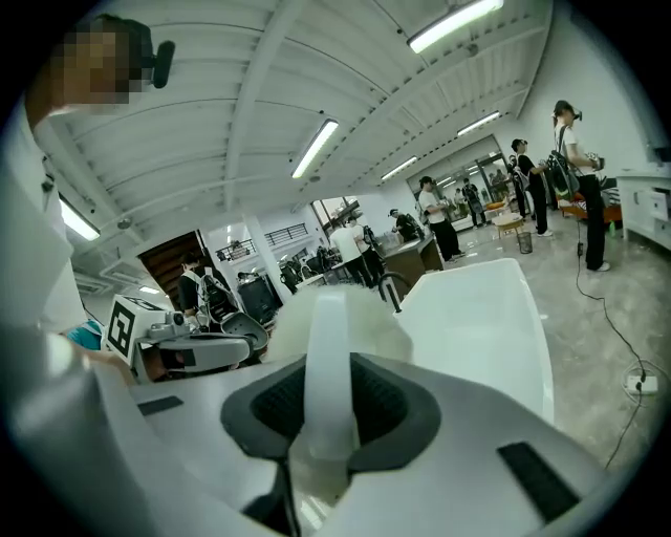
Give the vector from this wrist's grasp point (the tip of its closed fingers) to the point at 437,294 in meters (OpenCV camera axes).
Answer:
(0.817, 0.087, 1.033)

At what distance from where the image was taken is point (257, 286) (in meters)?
3.026

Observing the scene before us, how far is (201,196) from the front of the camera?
6.401 feet

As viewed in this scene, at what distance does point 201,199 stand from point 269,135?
5.001ft

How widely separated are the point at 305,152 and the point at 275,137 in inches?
18.60

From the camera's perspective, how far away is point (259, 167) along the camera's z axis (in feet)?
6.964

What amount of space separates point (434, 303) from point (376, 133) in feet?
10.642

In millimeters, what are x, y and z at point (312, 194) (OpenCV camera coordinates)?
(-606, -2144, 3850)

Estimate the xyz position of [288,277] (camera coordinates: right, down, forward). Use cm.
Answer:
(-81.0, 1.4, 265.4)

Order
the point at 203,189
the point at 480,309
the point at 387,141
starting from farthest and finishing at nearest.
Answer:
the point at 387,141 > the point at 203,189 > the point at 480,309

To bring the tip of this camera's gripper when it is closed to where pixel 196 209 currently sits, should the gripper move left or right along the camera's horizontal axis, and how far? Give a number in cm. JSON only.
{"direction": "left", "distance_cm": 240.0}

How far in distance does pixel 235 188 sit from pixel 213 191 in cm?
37.5

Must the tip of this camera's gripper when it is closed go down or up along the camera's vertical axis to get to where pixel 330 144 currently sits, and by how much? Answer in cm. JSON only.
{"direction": "up", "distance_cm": 238.3}

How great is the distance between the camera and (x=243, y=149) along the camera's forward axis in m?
1.605

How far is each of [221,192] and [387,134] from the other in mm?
3361

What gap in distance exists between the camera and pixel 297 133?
1786 mm

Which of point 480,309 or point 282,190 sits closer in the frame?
point 480,309

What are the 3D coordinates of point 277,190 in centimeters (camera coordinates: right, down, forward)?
(-126.8, -186.1, 306.4)

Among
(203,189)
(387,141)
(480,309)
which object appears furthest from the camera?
(387,141)

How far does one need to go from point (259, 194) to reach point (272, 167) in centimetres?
77.5

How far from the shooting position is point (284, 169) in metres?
2.503

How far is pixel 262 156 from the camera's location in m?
1.929

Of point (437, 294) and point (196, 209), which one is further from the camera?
point (196, 209)

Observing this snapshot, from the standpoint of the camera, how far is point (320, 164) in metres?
2.829

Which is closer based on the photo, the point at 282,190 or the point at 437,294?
the point at 437,294

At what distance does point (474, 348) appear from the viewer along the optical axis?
0.792 meters

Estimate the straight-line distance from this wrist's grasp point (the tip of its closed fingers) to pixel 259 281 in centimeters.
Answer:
335.6
